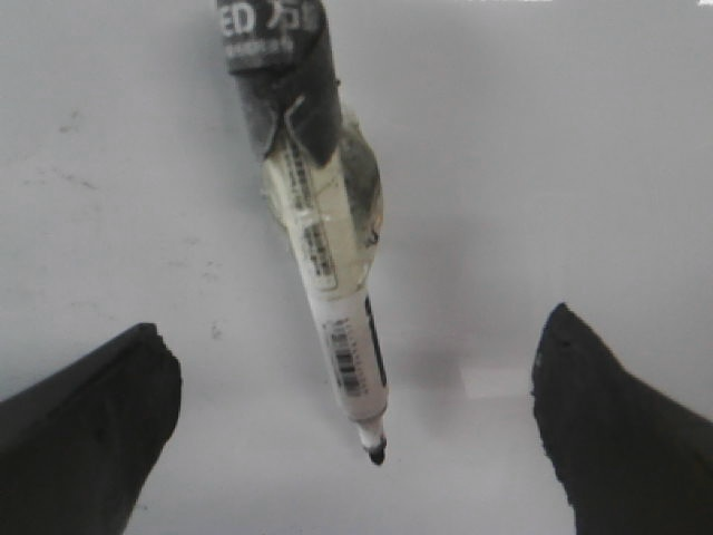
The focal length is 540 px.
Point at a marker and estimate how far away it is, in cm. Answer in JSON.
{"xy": [320, 172], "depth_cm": 11.7}
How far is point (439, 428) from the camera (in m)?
0.18
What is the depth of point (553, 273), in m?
0.16
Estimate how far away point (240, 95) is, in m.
0.11
